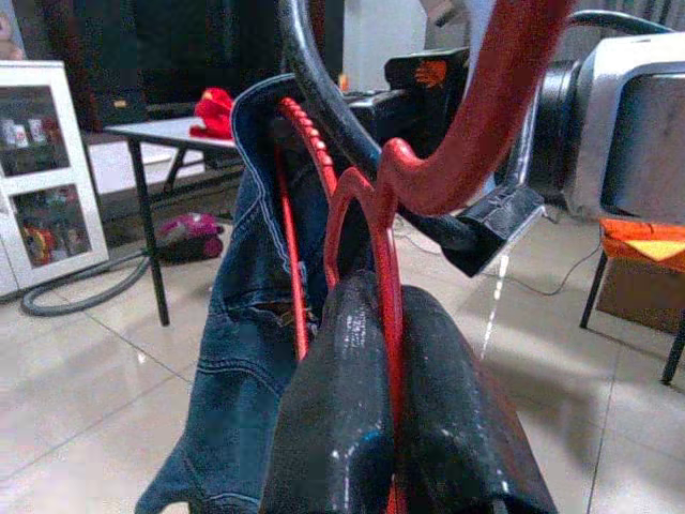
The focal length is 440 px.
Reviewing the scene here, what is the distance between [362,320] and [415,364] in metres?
0.01

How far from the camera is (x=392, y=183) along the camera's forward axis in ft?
0.24

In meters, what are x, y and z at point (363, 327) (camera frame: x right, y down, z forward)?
(0.003, 0.011, 0.069)

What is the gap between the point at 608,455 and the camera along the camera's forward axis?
1.08 m

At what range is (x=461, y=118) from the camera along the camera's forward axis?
0.07m

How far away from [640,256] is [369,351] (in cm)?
121.2

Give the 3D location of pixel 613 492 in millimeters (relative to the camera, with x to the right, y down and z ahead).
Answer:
(630, 551, 1018)

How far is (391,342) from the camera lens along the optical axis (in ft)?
0.23

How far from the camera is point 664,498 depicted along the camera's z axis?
101.1 centimetres

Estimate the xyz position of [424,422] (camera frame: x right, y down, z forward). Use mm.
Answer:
(11, 22, 59)

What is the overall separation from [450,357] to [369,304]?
17mm

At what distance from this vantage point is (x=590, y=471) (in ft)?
3.44

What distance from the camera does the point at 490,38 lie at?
0.07 m

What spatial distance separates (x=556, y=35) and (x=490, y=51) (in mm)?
10

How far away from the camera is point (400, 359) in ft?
0.23

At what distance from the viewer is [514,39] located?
6.5 centimetres

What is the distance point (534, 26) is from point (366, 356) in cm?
5.5
